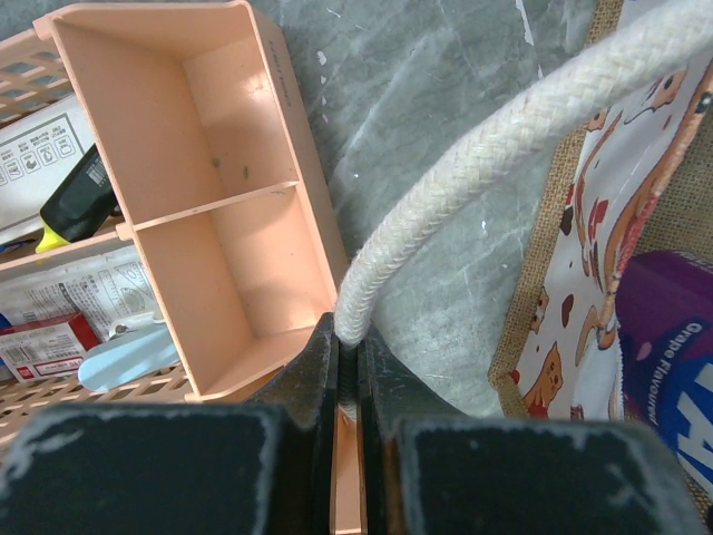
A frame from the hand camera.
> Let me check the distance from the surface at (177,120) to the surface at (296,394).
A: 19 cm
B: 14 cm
A
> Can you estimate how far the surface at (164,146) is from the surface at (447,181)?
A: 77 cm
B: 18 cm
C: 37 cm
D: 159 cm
B
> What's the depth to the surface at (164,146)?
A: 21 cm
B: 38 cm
A
